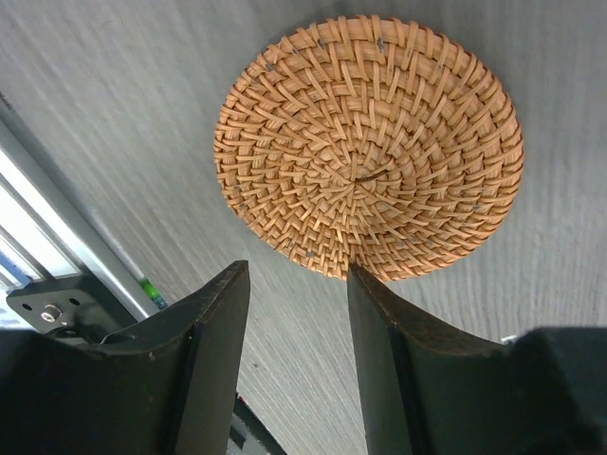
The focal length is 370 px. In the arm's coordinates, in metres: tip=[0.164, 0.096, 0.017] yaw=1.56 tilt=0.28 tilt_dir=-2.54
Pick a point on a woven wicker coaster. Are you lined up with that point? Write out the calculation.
Woven wicker coaster: pixel (370, 139)
Spot straight below the gripper: (299, 267)
Error right in the image ~ 0.021 m
Error up in the image ~ 0.054 m
Image right, in the arm's axes = (cos(yaw), sin(yaw)) = (cos(1.56), sin(1.56)) = (0.011, 1.000)
Image up, in the arm's axes = (-sin(yaw), cos(yaw)) = (-1.000, 0.011)
Move = error right * image right + error up * image up = 0.021 * (0.011, 1.000) + 0.054 * (-1.000, 0.011) = (-0.054, 0.022) m
New position = tip + move = (0.164, 0.096) + (-0.054, 0.022) = (0.110, 0.118) m
Distance to move = sqrt((-0.054)**2 + 0.022**2) = 0.058 m
Lined up (within 0.02 m)? 0.058 >= 0.02, so no
